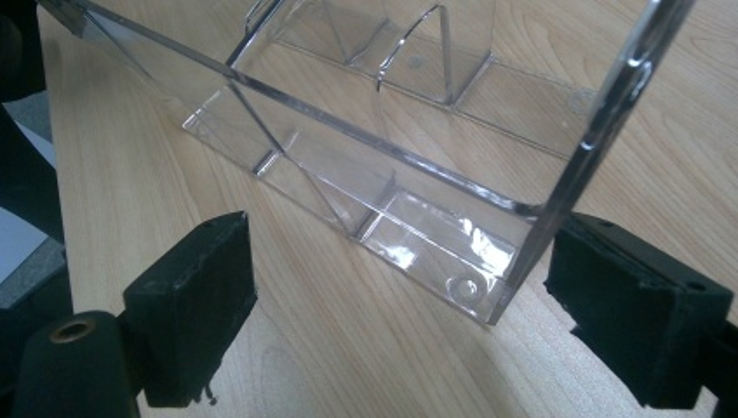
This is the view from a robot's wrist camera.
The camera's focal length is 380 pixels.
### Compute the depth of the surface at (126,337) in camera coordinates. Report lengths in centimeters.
6.3

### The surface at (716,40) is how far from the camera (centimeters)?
20.8

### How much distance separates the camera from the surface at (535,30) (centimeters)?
23.9

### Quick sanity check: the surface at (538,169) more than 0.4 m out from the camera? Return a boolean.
False

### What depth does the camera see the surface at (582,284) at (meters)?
0.082

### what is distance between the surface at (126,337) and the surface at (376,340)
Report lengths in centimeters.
12.8

